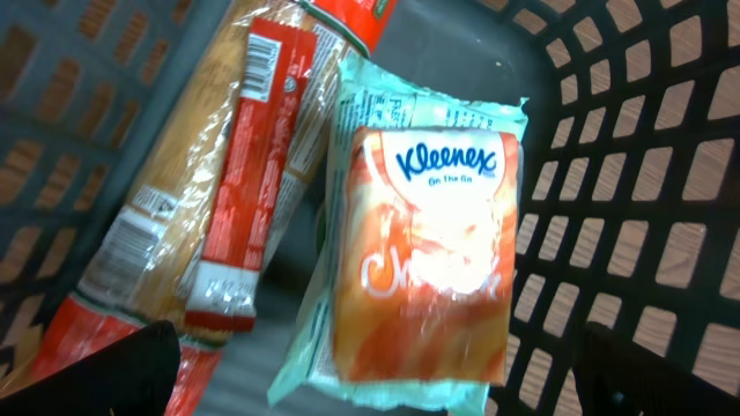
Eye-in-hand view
### Which is closer to the hand's fingertips, the pale green packet at [382, 102] or the red packet at [281, 47]?
The pale green packet.

